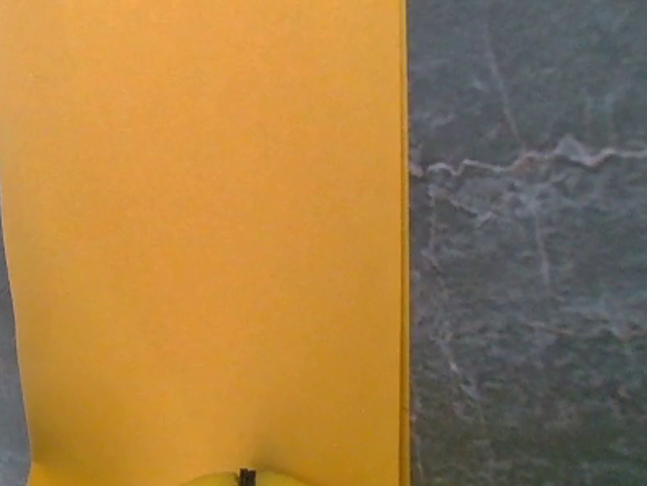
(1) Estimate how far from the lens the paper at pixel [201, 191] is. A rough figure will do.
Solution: 0.09 meters.
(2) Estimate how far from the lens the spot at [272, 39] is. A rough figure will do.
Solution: 0.08 meters.
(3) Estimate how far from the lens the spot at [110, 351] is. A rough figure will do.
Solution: 0.11 meters.
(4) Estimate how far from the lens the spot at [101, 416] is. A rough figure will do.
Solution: 0.12 meters.
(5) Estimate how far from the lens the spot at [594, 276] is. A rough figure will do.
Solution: 0.06 meters.
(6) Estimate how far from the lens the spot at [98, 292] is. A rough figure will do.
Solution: 0.11 meters.
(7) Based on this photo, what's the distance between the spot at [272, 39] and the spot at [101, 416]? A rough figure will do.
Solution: 0.08 meters.
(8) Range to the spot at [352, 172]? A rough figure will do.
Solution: 0.07 meters.
